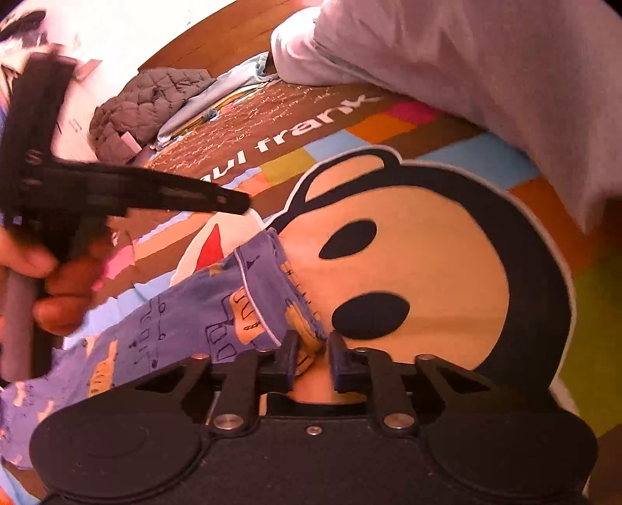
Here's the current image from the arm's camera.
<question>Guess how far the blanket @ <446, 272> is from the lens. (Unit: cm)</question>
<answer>About 15.2 cm.</answer>
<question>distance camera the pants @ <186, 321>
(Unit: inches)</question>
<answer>Somewhere near 8.8 in.</answer>
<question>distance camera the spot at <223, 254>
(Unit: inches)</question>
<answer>The camera is 10.8 in from the spot at <223, 254>.</answer>
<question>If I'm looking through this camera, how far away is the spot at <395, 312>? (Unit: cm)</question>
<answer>It's about 15.3 cm away.</answer>
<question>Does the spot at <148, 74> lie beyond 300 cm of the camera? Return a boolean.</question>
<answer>false</answer>
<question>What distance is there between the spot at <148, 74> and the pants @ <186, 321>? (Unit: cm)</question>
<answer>Looks like 180.5 cm.</answer>
